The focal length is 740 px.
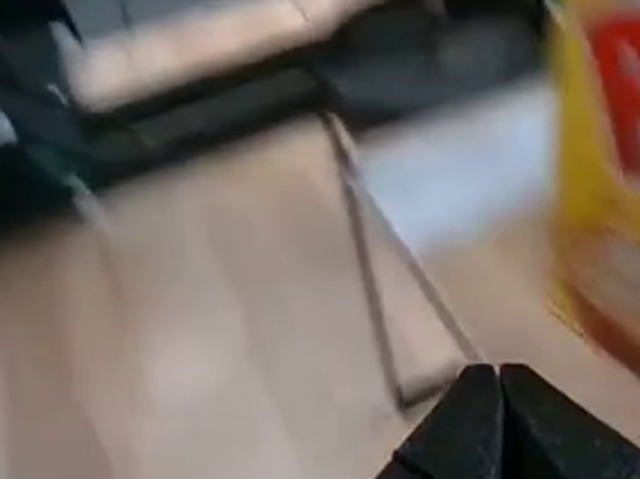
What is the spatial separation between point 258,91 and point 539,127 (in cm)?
31.5

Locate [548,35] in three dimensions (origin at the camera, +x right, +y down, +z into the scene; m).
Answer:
(0.115, -0.103, 0.360)

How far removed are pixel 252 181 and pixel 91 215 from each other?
0.322ft

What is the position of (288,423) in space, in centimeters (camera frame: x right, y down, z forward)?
(-1.3, 8.4, 33.9)

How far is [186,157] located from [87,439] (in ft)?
0.65

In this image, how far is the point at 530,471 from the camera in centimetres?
7.8

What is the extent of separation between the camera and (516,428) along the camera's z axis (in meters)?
0.08

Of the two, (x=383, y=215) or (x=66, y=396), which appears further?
(x=66, y=396)

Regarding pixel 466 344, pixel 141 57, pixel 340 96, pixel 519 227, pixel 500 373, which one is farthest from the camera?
pixel 141 57

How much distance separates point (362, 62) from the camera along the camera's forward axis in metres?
0.37

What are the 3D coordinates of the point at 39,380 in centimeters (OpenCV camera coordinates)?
(-13.7, 7.1, 38.8)

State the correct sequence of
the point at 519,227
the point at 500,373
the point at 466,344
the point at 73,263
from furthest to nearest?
the point at 73,263 → the point at 519,227 → the point at 466,344 → the point at 500,373

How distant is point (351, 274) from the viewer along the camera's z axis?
0.40 m

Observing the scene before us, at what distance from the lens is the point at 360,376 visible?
0.35 meters

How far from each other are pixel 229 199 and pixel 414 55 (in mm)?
153

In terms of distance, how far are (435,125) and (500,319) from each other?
0.08 meters

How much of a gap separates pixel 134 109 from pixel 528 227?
1.223 feet

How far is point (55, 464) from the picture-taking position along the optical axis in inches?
13.79

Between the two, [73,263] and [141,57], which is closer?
[73,263]

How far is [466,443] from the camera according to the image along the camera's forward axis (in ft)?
0.25

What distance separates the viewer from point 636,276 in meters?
0.15

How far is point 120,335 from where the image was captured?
39.8 cm

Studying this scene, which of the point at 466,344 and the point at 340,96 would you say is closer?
the point at 466,344
